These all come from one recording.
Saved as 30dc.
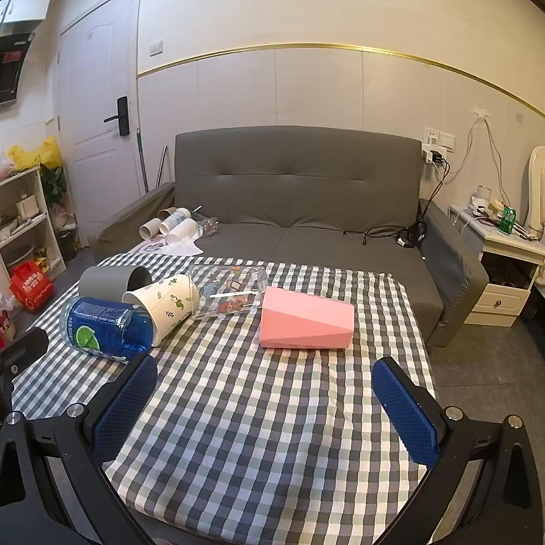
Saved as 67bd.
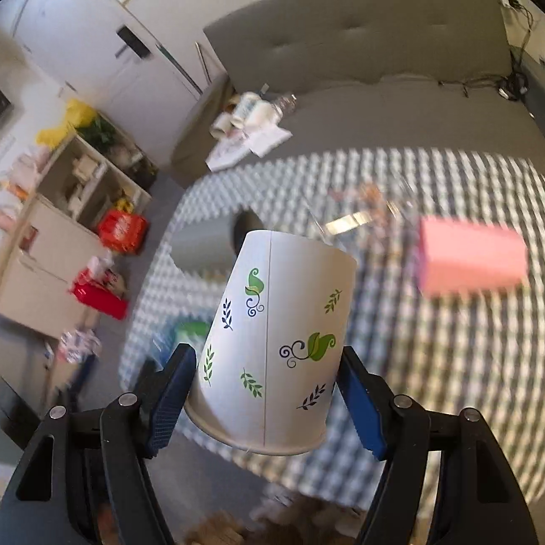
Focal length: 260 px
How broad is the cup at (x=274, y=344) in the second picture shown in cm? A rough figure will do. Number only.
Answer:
5
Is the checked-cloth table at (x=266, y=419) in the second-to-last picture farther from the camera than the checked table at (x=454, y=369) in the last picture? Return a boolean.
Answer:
true
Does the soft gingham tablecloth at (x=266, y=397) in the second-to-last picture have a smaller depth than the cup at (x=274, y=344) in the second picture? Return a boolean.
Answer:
false
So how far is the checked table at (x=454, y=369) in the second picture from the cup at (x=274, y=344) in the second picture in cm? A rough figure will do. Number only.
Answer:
18
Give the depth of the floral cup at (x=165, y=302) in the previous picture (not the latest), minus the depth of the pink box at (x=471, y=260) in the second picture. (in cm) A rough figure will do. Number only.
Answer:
13
